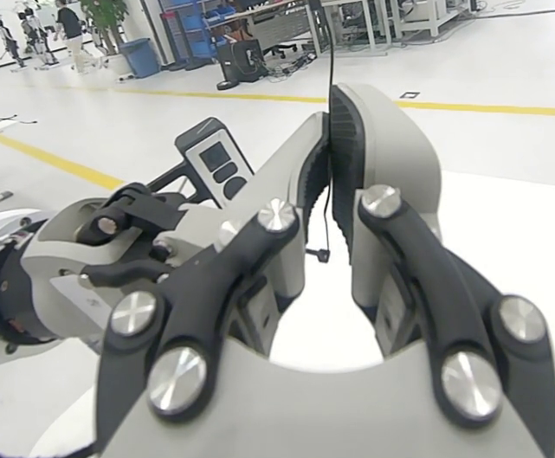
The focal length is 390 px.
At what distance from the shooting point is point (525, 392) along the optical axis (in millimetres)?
67

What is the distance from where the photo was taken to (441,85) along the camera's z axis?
8.401 feet

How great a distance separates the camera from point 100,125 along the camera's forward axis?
389.3cm

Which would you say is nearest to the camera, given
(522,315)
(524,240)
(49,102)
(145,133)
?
(522,315)

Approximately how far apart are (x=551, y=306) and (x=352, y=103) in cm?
41.4

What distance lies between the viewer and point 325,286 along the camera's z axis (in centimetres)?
52.6

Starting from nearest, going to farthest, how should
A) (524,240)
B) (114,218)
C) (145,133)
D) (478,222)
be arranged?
(114,218) → (524,240) → (478,222) → (145,133)

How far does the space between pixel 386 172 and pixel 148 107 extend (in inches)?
169.86

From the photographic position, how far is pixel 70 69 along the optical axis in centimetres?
630.6

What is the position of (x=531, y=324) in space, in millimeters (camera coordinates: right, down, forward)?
(45, 16, 72)

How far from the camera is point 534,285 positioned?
428mm

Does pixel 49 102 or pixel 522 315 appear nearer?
pixel 522 315

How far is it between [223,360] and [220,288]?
0.040ft

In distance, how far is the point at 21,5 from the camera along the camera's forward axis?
19.277 feet

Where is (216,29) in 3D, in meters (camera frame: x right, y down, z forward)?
(-0.777, -2.450, 4.419)

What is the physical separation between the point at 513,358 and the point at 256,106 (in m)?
3.349

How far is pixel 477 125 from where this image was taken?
6.496ft

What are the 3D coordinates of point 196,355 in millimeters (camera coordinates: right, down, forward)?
(-12, 18, 72)

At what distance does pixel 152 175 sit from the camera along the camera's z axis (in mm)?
2638

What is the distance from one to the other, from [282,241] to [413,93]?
285.6cm

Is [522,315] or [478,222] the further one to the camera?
[478,222]

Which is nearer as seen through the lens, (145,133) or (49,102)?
(145,133)

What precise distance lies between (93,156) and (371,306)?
3.509m
